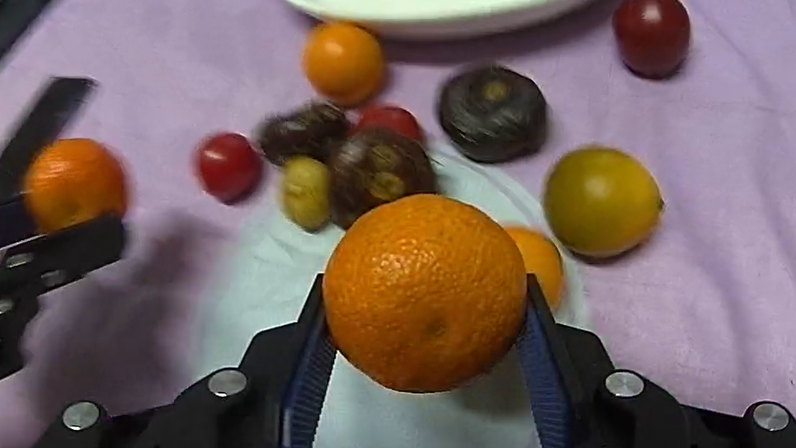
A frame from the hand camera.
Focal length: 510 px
Operator: To slide the red tomato at column 225, row 157 away from the orange at column 422, row 280, which way do I push it, right or left, from the camera's view?
(1) right
(2) left
Robot: 2
Operator: Counting pixel rows from the top of the image, which of the orange at column 422, row 280 or the red tomato at column 225, row 157 has the lower row index?
(1) the red tomato
(2) the orange
Robot: 1
Operator: If the arm picks up the orange at column 422, row 280 and sets it down on the red tomato at column 225, row 157, is its sideways motion in the image leftward?
(1) no
(2) yes
Robot: 2
Operator: Would the orange at column 422, row 280 need a longer hook than the red tomato at column 225, row 157 to pull it in to the camera?
(1) no
(2) yes
Robot: 1
